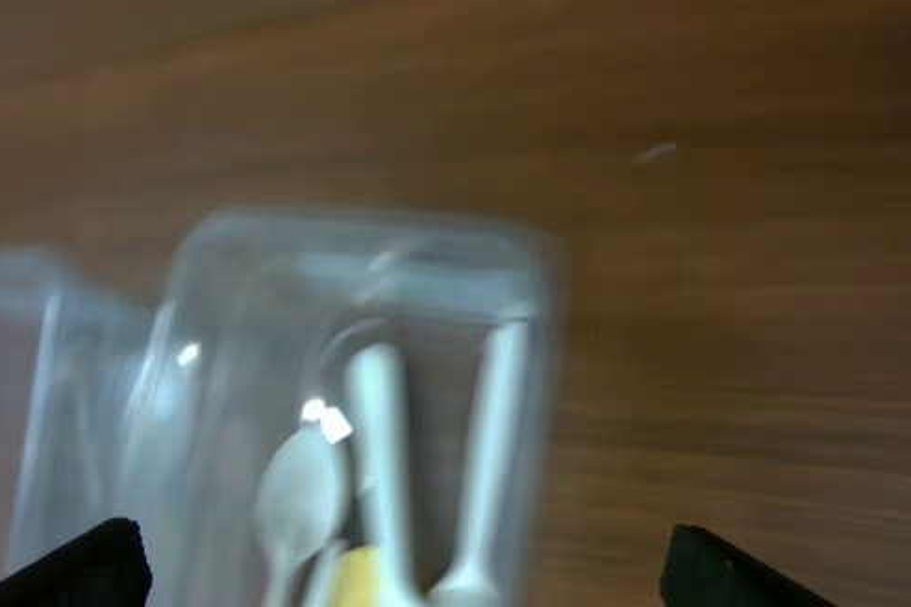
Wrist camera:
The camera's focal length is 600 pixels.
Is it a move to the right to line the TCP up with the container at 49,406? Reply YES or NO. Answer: NO
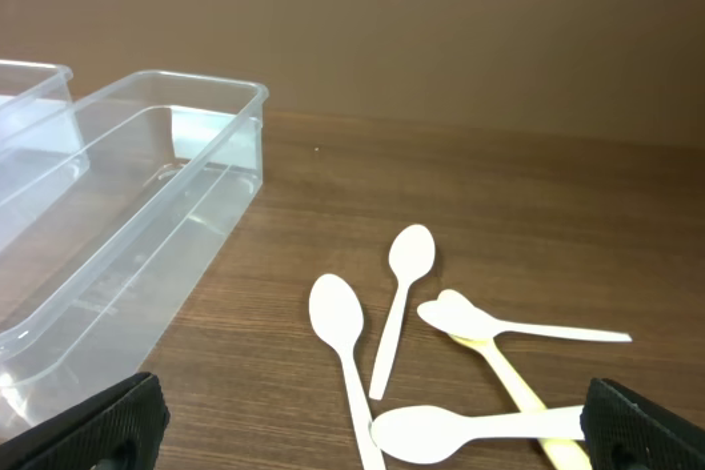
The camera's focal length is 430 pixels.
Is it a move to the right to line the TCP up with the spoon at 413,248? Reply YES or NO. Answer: YES
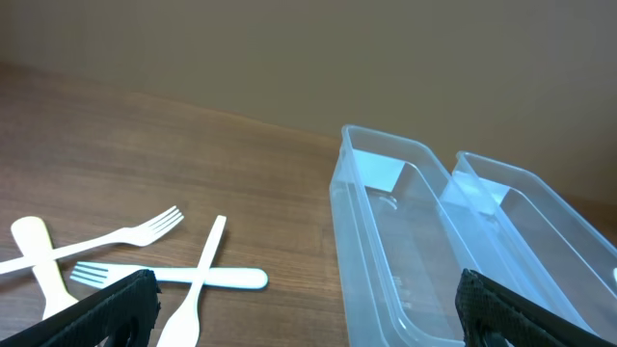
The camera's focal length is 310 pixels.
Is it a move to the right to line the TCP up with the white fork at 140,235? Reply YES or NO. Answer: NO
